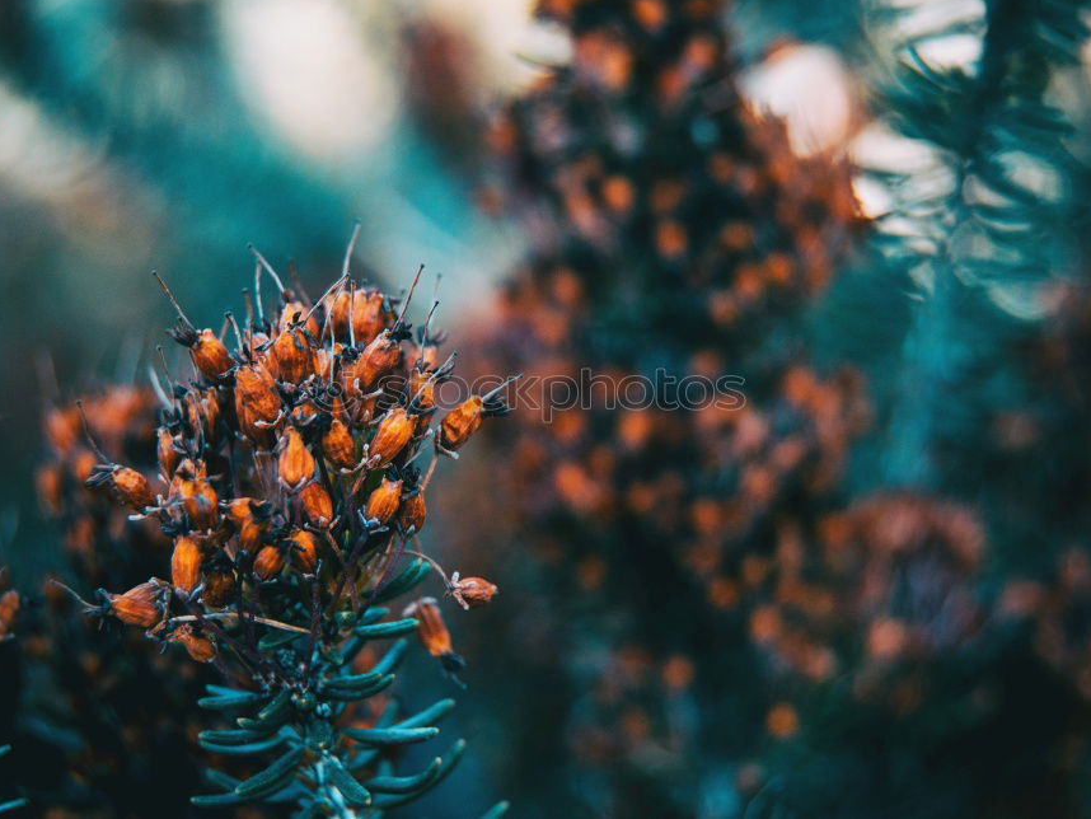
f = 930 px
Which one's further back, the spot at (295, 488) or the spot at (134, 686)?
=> the spot at (134, 686)
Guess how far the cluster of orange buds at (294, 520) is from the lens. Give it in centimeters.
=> 7.6 cm
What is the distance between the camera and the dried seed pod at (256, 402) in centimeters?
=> 7.8 cm
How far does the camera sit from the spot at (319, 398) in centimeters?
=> 7.8 cm
